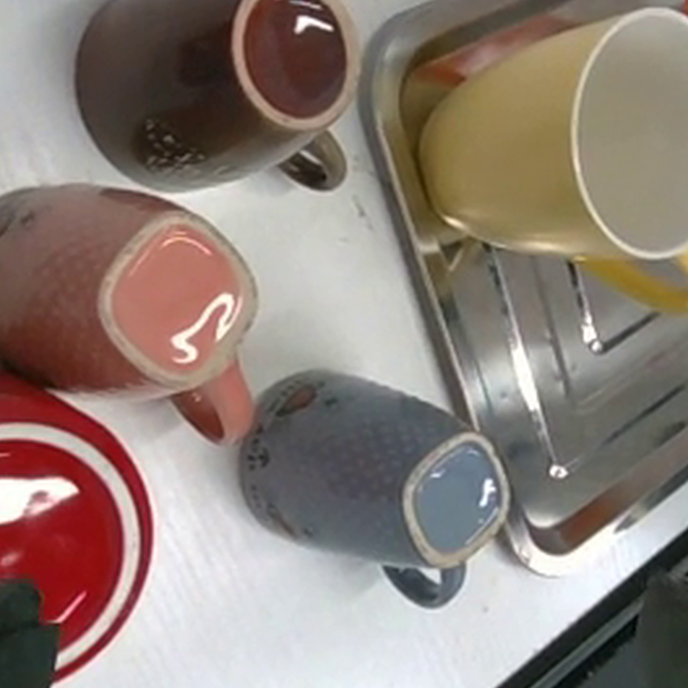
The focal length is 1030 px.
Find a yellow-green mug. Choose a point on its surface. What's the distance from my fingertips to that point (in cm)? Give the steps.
Where the fingertips would meet: pixel (347, 597), depth ≈ 14.9 cm
Yellow-green mug: pixel (603, 131), depth ≈ 37.9 cm
Forward = object depth - fingertip depth = 37.9 - 14.9 = 23.0 cm
Right of the fingertips ≈ 9.2 cm
Down from the fingertips ≈ -14.7 cm
Distance = sqrt(forward^2 + right^2 + down^2) = sqrt(23.0^2 + 9.2^2 + (-14.7)^2) = 28.8 cm
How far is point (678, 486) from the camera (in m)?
0.535
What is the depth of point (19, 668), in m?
0.134
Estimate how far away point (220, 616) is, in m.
0.398
